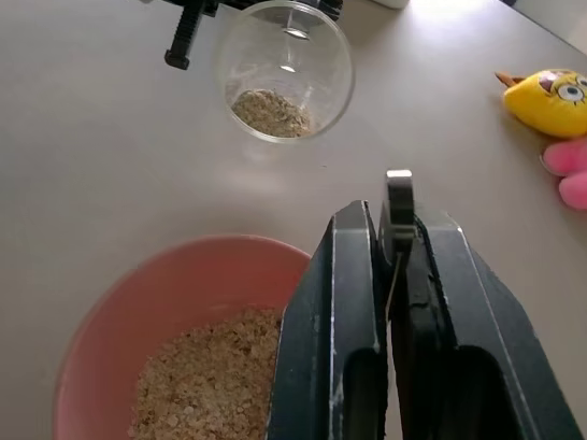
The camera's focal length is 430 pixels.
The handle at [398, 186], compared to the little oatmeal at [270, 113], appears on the right side in the image.
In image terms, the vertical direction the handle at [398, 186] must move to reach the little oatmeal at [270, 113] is up.
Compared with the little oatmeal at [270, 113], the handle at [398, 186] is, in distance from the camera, closer.
